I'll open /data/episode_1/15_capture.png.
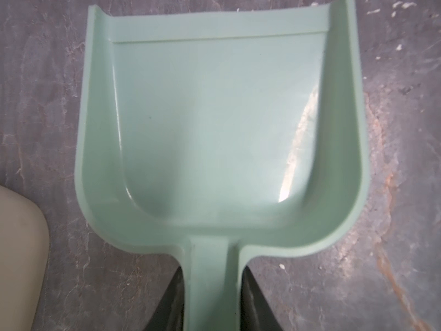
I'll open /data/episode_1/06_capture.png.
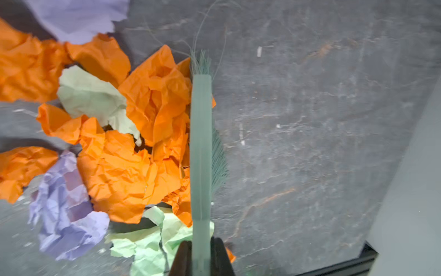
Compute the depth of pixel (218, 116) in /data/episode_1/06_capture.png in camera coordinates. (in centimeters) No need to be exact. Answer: The camera's distance to pixel (218, 116) in /data/episode_1/06_capture.png comes out to 19 centimetres.
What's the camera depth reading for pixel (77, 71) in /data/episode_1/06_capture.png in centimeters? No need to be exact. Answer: Measured from the camera, pixel (77, 71) in /data/episode_1/06_capture.png is 12 centimetres away.
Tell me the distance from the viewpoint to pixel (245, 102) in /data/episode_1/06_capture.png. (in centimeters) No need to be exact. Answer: The range from the camera to pixel (245, 102) in /data/episode_1/06_capture.png is 20 centimetres.
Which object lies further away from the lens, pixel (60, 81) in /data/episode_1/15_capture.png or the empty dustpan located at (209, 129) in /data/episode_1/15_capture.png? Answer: Of pixel (60, 81) in /data/episode_1/15_capture.png and the empty dustpan located at (209, 129) in /data/episode_1/15_capture.png, the more distant from the viewpoint is pixel (60, 81) in /data/episode_1/15_capture.png.
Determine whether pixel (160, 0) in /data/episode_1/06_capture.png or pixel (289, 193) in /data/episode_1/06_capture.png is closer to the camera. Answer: Of the two, pixel (160, 0) in /data/episode_1/06_capture.png and pixel (289, 193) in /data/episode_1/06_capture.png, the one nearest the camera is pixel (160, 0) in /data/episode_1/06_capture.png.
